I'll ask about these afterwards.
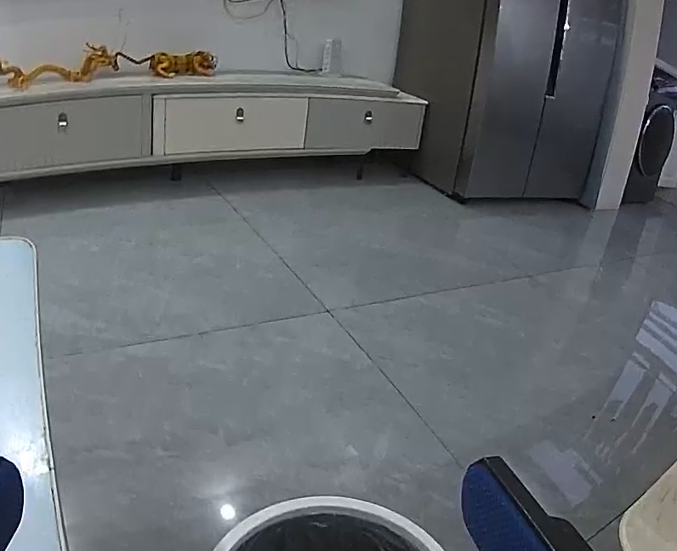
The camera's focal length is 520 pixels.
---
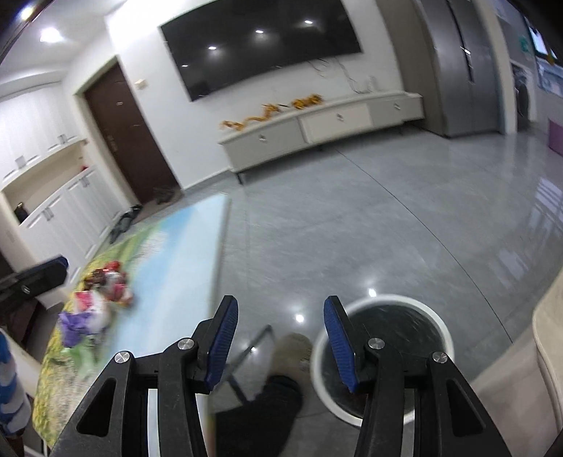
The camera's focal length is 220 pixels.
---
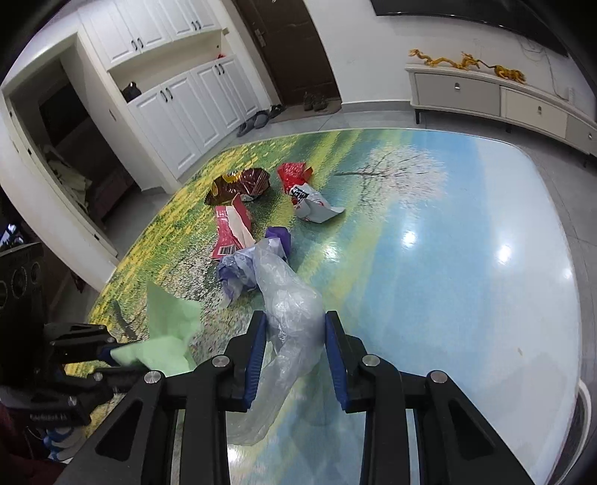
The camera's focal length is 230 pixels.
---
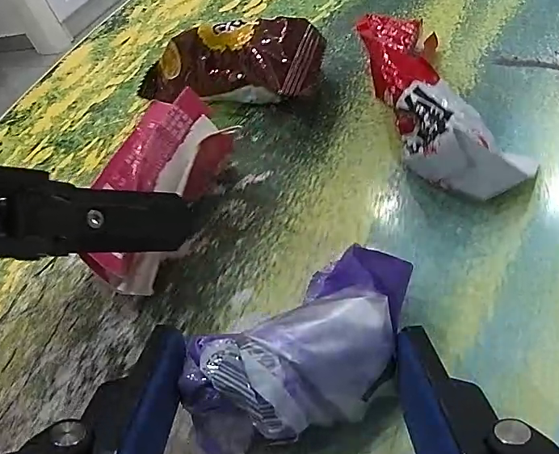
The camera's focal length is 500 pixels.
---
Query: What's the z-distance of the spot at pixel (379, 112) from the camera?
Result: 0.20 m
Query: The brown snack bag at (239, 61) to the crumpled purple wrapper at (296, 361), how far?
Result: 0.14 m
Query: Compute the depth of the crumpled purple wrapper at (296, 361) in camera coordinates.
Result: 0.11 m
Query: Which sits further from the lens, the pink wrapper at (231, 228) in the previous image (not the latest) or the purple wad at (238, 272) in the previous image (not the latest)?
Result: the pink wrapper
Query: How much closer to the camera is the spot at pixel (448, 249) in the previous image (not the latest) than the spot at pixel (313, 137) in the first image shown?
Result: 1.94 m
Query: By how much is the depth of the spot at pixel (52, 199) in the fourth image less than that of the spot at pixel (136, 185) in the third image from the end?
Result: 2.46 m
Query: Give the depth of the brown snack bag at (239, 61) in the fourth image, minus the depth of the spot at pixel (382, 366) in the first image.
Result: -0.97 m
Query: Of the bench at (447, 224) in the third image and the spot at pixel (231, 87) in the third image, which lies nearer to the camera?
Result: the bench at (447, 224) in the third image
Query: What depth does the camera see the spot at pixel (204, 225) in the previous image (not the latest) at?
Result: 0.28 m
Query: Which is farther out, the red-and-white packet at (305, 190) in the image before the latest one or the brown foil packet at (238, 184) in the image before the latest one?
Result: the brown foil packet
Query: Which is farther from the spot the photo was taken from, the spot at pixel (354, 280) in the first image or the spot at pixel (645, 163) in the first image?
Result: the spot at pixel (645, 163) in the first image
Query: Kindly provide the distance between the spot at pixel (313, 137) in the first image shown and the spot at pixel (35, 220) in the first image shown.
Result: 1.12 m
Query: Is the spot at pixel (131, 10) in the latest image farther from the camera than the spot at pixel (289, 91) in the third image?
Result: no
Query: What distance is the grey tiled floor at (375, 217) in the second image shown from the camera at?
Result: 0.99 m
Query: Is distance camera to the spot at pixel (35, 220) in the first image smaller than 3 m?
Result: yes
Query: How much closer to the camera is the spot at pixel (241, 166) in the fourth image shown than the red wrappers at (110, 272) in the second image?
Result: 0.17 m
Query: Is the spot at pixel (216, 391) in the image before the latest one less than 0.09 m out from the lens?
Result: yes
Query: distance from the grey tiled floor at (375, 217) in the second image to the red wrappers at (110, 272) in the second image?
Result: 1.03 m
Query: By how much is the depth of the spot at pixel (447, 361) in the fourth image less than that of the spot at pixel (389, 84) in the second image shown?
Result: 1.57 m
